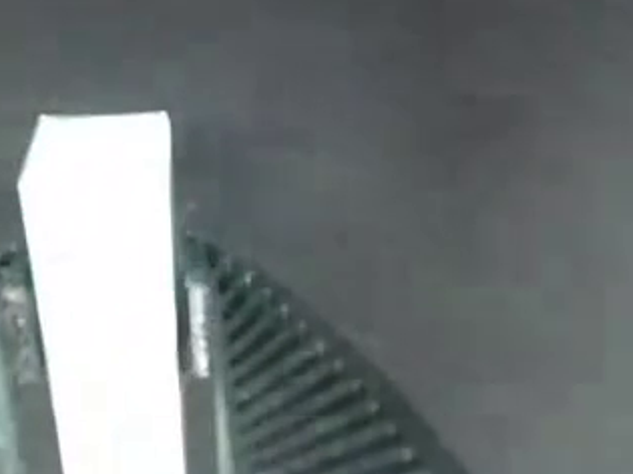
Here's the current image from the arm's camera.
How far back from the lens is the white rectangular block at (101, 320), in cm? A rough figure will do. 12 cm
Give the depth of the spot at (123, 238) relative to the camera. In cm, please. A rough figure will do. 12 cm
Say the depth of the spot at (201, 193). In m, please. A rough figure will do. 0.15 m
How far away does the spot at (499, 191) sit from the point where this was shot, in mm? 168 mm
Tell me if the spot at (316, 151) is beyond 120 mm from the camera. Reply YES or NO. YES
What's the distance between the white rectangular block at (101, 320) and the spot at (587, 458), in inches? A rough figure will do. 5 in
